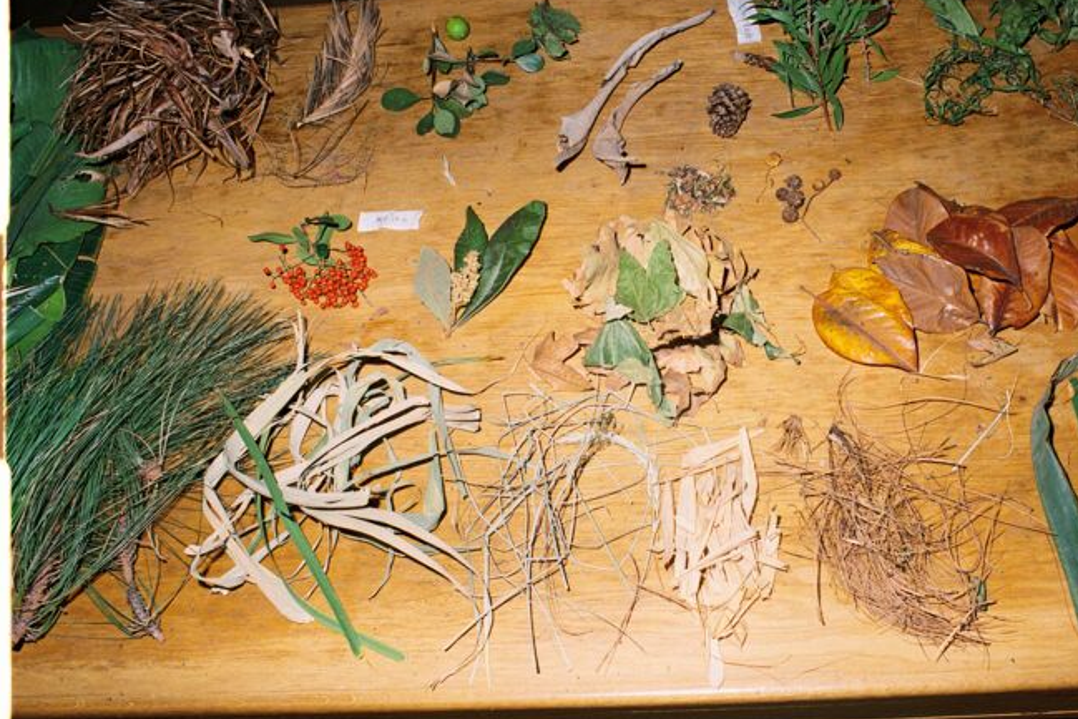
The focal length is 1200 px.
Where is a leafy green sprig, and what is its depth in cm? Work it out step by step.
Location: (474, 82)
Edge pixels: (389, 110), (578, 20)
Span in the image = √((578 − 389)² + (110 − 20)²) = 209 px
Real span ≈ 24.6 cm
Distance from the camera = focal length × real span / span in the image = 1200 × 24.6 / 209 = 141.2 cm
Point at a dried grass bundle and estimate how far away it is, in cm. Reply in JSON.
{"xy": [173, 73], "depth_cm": 136.1}
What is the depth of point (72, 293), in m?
1.281
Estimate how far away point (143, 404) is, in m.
1.158
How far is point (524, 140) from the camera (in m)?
1.354
